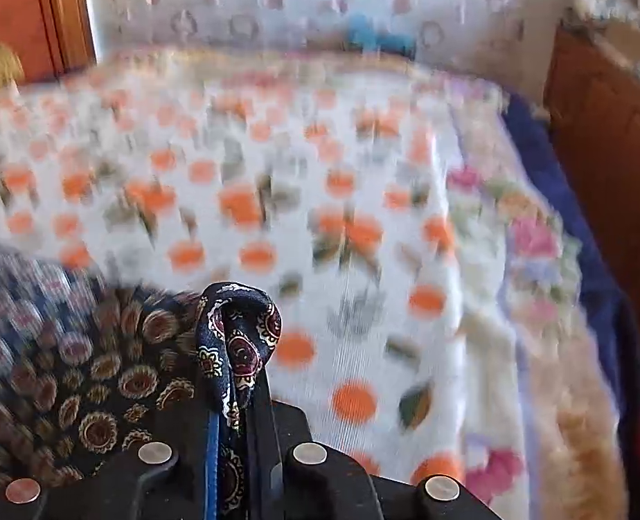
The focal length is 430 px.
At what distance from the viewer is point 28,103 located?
0.40 metres

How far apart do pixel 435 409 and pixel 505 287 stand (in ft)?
1.54

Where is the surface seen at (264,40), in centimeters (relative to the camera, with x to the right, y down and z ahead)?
(-22.4, -105.3, 187.0)

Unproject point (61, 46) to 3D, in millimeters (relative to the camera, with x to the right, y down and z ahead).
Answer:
(-812, -721, 1106)

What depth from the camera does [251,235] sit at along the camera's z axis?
9.80 inches

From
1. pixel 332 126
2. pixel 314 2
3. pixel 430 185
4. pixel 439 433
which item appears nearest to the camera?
pixel 439 433

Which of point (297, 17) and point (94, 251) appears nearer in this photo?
point (94, 251)

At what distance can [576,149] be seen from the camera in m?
1.50

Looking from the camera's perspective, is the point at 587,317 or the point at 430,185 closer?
the point at 430,185

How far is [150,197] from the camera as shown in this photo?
10.71 inches

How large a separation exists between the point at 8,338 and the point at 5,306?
0.84 inches

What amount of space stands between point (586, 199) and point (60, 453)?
1.75 meters

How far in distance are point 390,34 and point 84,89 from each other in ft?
5.51

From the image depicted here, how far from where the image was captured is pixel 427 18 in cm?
168.8

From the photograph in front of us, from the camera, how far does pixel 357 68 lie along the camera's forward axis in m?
1.24

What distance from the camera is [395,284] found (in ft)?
0.75

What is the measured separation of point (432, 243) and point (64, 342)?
210mm

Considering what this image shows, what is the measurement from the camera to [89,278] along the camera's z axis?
20.7 centimetres

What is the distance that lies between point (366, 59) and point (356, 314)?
4.279ft

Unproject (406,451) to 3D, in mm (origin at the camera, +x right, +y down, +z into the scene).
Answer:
(37, 76, 160)

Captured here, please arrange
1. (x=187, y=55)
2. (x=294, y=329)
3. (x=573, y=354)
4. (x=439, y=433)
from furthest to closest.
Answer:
(x=187, y=55) → (x=573, y=354) → (x=294, y=329) → (x=439, y=433)

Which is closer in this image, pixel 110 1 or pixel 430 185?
pixel 430 185

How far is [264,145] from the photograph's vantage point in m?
0.33
